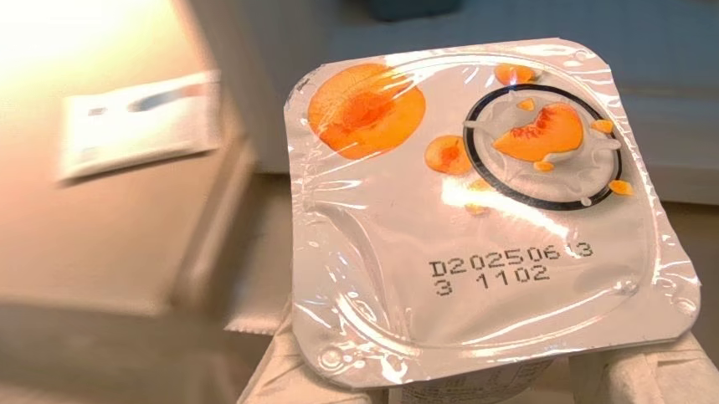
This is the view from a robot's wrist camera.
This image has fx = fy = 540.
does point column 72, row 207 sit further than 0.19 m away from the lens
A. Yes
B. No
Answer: A
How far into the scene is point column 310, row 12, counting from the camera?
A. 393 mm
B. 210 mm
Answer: A
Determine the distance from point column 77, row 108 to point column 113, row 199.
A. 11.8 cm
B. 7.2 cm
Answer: A
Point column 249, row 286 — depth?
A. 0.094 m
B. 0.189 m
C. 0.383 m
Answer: C
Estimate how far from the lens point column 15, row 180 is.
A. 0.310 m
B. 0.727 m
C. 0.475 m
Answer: C
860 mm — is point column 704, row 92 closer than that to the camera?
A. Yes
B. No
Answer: A
